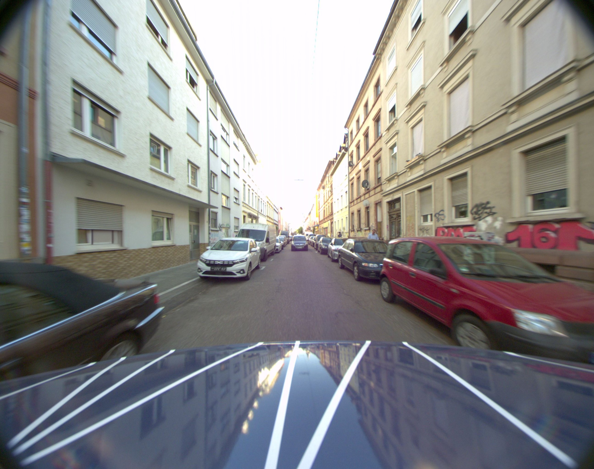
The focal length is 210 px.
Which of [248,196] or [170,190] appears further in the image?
[248,196]

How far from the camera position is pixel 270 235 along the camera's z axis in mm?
14694

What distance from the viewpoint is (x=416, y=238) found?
429 inches

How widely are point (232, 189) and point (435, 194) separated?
49.3 feet

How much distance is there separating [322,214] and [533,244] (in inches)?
1904

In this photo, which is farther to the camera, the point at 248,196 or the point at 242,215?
the point at 248,196

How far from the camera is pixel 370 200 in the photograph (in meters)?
17.7

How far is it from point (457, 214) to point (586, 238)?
4042 mm

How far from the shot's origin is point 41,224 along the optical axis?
4.52 meters

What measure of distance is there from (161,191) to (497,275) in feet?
34.9

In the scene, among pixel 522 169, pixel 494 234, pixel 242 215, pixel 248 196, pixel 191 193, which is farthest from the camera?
pixel 248 196

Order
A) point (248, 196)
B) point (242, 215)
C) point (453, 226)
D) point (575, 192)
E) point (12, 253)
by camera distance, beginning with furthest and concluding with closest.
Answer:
point (248, 196), point (242, 215), point (453, 226), point (575, 192), point (12, 253)

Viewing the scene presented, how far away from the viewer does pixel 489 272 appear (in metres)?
3.71

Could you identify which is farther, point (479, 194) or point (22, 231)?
point (479, 194)

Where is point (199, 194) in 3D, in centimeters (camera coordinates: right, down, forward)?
(-574, -247, 1215)

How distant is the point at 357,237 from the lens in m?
21.6

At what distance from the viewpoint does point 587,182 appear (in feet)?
14.6

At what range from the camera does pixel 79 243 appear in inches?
221

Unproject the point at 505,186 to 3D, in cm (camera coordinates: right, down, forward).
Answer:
(613, -148, 617)

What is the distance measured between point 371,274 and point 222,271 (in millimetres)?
4674

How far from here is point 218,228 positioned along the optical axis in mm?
15112

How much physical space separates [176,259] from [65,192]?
16.7 feet

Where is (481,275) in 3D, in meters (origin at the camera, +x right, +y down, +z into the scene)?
(3.38, 0.72, 3.85)
